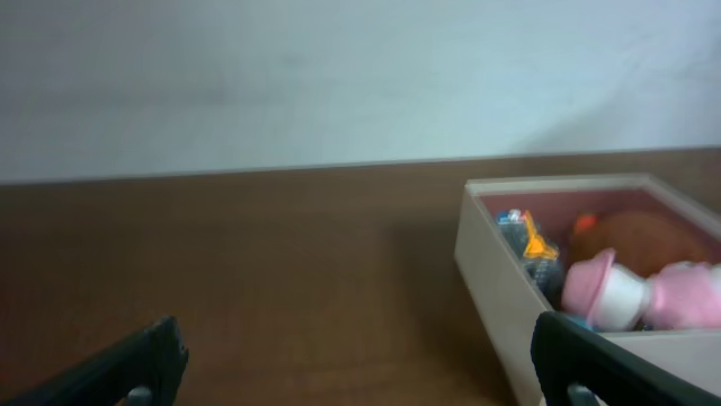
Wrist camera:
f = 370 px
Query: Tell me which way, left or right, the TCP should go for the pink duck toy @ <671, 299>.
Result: Right
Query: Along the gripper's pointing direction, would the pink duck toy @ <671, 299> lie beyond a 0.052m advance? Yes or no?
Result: Yes
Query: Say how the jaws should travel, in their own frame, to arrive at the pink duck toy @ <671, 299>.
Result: 0.211m to the right; 0.094m down; 0.122m forward
